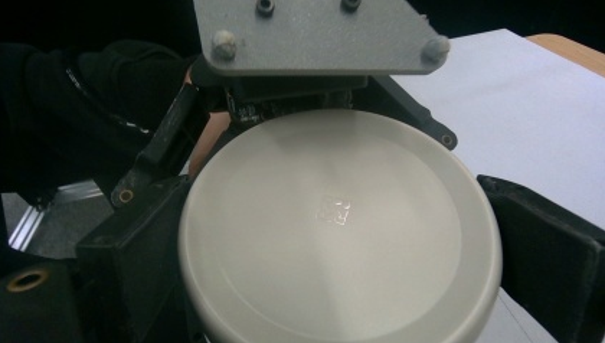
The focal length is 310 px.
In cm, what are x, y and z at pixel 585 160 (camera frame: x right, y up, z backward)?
(27.4, 1.0, -30.1)

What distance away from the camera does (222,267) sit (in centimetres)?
7.0

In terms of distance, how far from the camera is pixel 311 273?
0.07 m

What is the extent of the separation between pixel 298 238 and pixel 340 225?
1.1cm

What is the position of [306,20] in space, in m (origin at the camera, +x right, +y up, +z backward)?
(0.001, 0.038, -0.078)

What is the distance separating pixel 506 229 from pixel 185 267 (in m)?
0.08

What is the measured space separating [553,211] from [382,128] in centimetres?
4.5

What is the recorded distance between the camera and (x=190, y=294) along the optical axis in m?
0.07

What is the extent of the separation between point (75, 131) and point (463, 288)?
0.980 feet

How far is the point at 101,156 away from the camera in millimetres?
272

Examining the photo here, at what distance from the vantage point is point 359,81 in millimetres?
101

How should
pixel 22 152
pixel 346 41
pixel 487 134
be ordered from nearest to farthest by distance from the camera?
pixel 346 41 < pixel 22 152 < pixel 487 134

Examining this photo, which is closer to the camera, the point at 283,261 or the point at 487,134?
the point at 283,261

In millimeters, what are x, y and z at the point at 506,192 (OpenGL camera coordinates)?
(51, -5, -78)

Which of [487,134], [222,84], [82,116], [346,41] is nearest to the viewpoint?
[346,41]

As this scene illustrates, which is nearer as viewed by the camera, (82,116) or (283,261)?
(283,261)

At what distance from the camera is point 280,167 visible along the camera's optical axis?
8.6 centimetres

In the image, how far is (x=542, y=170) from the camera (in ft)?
0.97

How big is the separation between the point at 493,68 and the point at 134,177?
0.48 metres

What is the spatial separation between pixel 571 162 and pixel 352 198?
33.1 cm

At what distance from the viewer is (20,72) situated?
0.25 m

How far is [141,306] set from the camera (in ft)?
0.21
